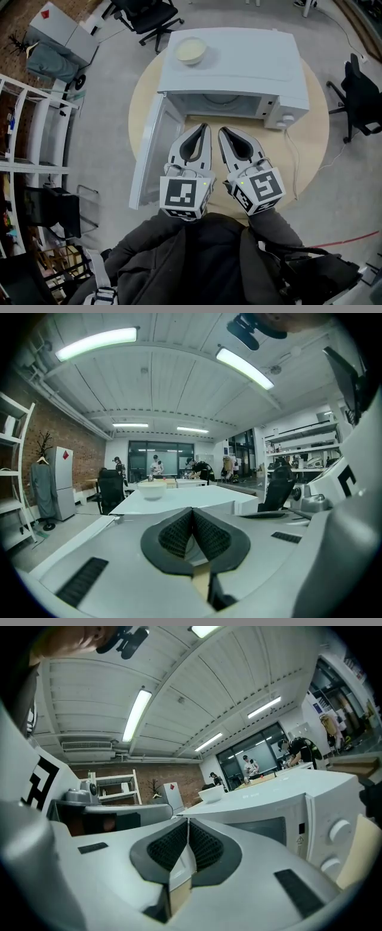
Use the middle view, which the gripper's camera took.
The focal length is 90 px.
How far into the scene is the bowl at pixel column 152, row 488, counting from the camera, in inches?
Somewhere near 10.6 in.
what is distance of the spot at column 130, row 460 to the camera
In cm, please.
Estimated at 393.0 cm.
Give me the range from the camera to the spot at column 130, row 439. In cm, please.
Somewhere near 384.3 cm.
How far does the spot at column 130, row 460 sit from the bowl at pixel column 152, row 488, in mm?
The distance is about 4650 mm.
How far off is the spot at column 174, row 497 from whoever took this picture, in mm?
Depth: 320 mm.
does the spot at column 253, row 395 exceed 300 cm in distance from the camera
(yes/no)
No
